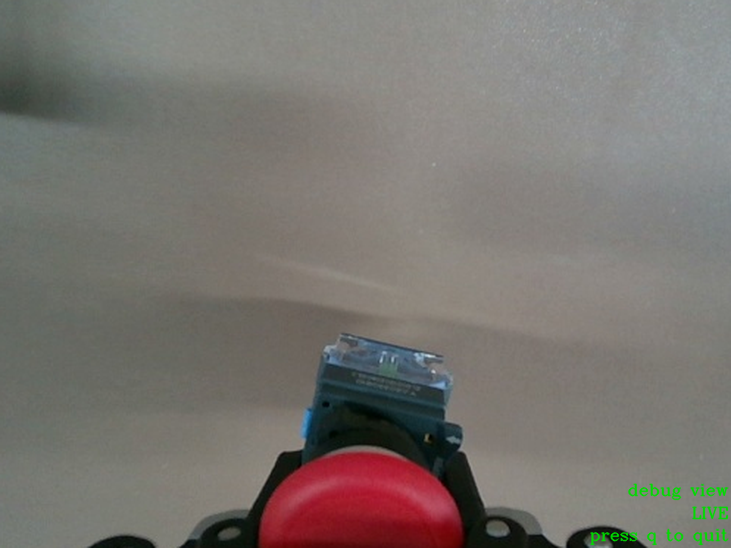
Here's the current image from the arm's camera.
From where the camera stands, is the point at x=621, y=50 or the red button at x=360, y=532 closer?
the red button at x=360, y=532
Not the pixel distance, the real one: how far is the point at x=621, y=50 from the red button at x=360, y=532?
roughly 16.8 centimetres
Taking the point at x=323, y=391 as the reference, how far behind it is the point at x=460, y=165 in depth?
roughly 4.6 centimetres
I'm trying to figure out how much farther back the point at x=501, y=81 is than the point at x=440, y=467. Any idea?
roughly 4.3 centimetres
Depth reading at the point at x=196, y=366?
roughly 22.0 centimetres
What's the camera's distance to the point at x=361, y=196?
roughly 19.8 centimetres
